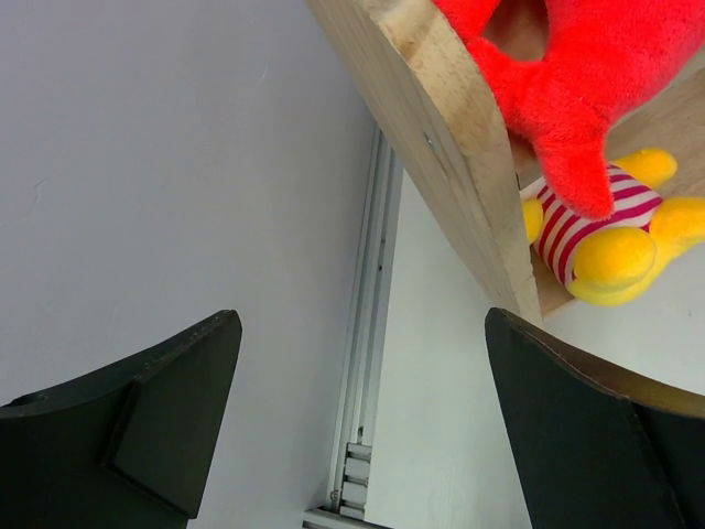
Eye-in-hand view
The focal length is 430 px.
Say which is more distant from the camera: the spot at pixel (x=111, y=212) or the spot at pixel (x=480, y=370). the spot at pixel (x=480, y=370)
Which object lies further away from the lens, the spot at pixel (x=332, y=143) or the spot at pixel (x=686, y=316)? the spot at pixel (x=332, y=143)
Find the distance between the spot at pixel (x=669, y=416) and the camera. 6.0 cm
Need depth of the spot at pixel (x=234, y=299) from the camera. 44.9 cm
